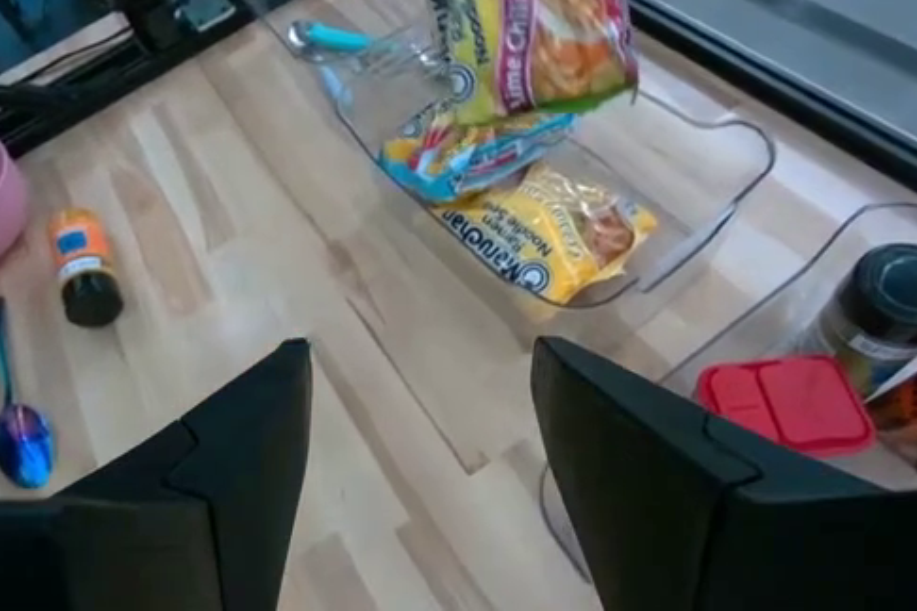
<question>sideways move needed to align with the red lid (m)?</question>
<answer>0.182 meters to the right</answer>
<question>Is 0.1 meters more than the distance from the fingertips to the packet at pixel column 555, row 232?</question>
<answer>No</answer>
<question>Would the gripper have to move left or right to meet the black-lidded spice jar at pixel column 902, row 297?</question>
<answer>Right</answer>
<question>Which direction along the image's vertical axis must the gripper shift to point at the red lid?</question>
<answer>Down</answer>
<question>In gripper-forward terms, how far away is the red lid from the tips (m)?</question>
<answer>0.153 meters</answer>
